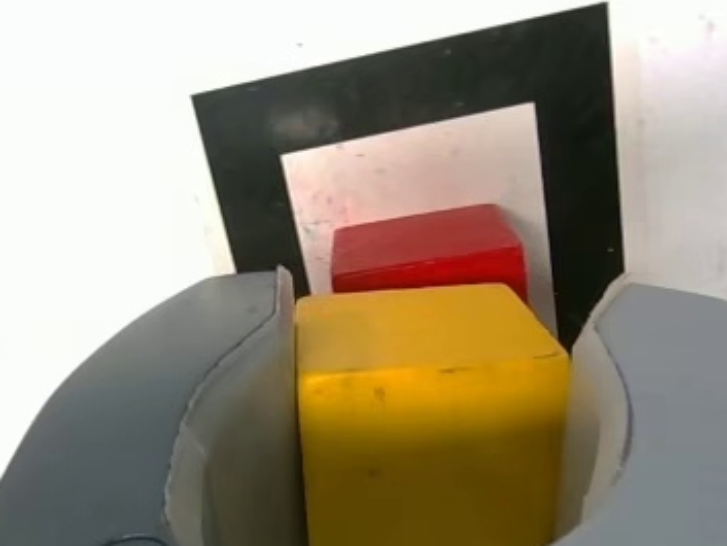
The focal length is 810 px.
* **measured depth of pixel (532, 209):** 0.20 m
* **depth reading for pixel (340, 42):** 0.19 m
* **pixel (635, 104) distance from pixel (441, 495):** 0.12 m
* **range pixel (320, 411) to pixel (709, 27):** 0.14 m
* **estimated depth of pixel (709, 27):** 0.19 m
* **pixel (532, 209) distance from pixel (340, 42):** 0.06 m
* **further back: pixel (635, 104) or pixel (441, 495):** pixel (635, 104)
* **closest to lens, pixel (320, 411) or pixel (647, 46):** pixel (320, 411)
